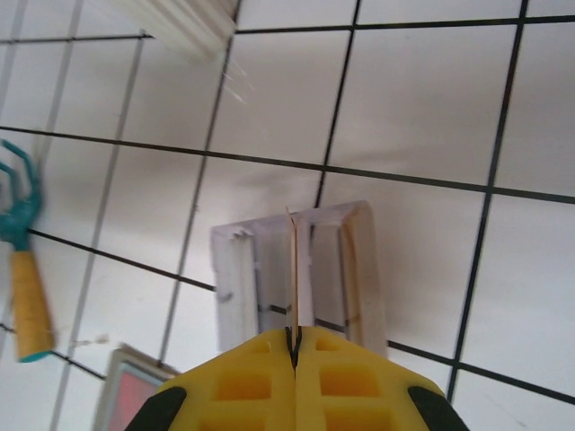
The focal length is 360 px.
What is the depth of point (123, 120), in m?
0.32
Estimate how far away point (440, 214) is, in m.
0.21
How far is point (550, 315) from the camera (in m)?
0.18
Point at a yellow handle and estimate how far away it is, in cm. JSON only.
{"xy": [34, 338], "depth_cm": 31.0}
